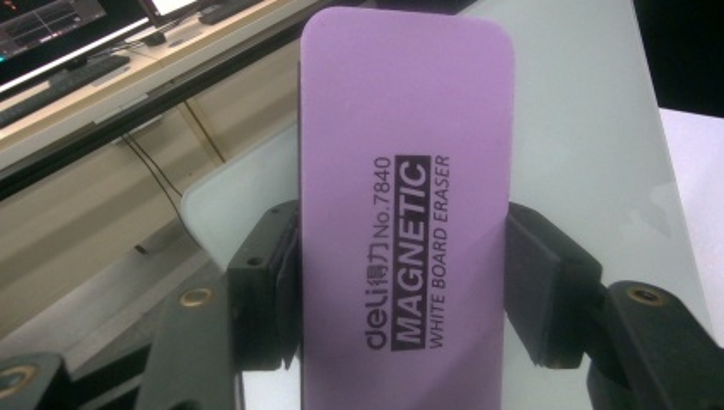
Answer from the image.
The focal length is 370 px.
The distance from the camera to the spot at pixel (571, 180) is 17 centimetres.
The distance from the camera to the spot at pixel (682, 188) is 38 centimetres.
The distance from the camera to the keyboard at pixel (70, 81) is 129 centimetres.
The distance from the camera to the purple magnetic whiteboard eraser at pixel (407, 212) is 8 centimetres.
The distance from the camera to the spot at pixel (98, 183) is 120 centimetres.
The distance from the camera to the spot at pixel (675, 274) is 22 centimetres.
